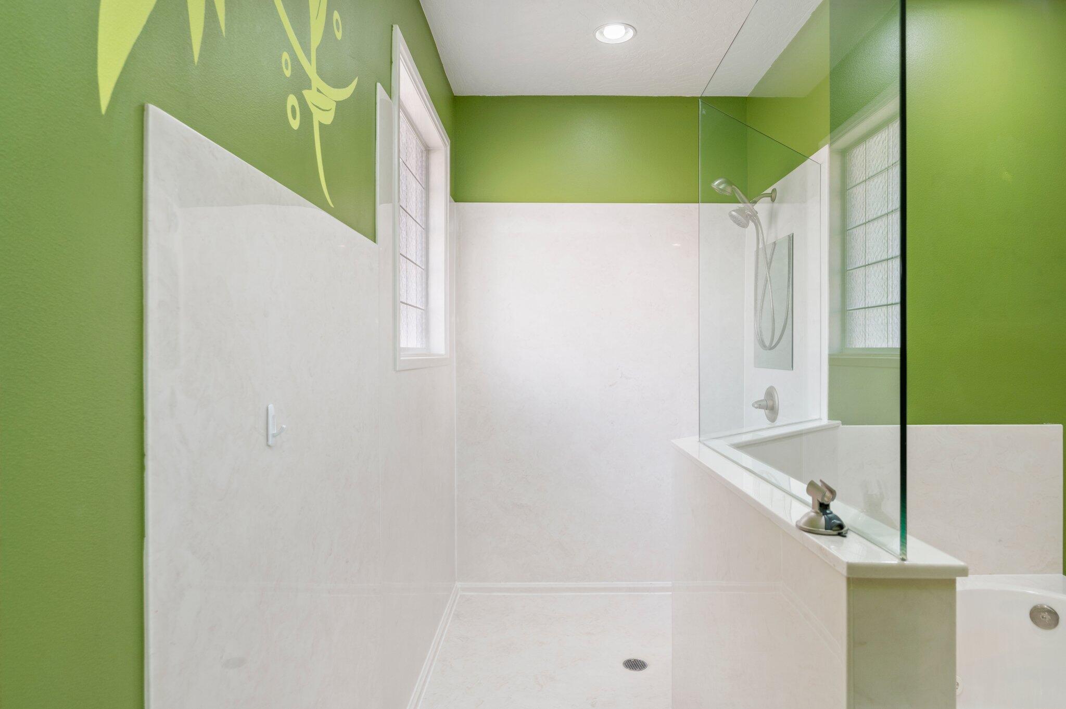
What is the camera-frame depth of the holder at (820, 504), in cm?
89.3
